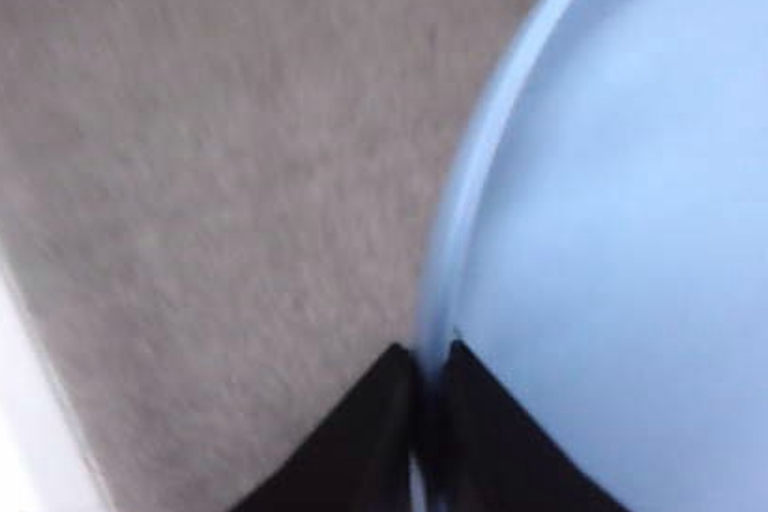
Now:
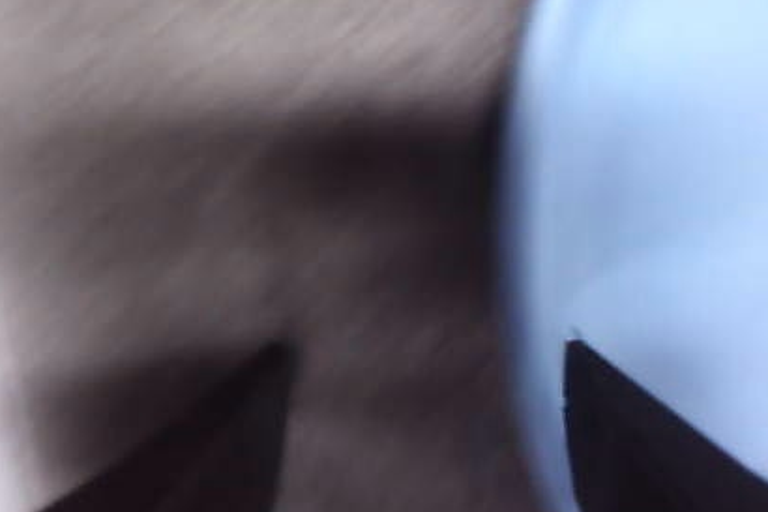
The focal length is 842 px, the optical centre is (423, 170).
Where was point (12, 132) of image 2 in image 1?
[30, 236]
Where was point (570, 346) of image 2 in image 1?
on the gripper
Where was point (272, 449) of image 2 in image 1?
on the gripper
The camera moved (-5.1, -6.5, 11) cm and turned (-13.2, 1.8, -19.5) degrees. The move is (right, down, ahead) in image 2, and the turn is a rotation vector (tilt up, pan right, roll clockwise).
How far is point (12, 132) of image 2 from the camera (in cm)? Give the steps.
Match in image 1: (30, 236)
Lens distortion: small
With the camera's turn undone = (30, 236) rotated by (13.2, -1.8, 19.5) degrees = (21, -102)
Disparity in y = -102 - 132 = -234 px
Pixels from centre = -102 - 170 = -272 px
Depth = (focal length * move down - pixels from centre * move ahead) / disparity = (842 * (-6.5) - (-272) * 11) / (-234) = (-5473 - (-2992)) / (-234) = -2481 / (-234) = 10.6 cm
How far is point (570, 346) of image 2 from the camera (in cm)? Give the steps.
Match in image 1: it moves with the camera, so can't triangulate
Estimated depth: about 11.9 cm
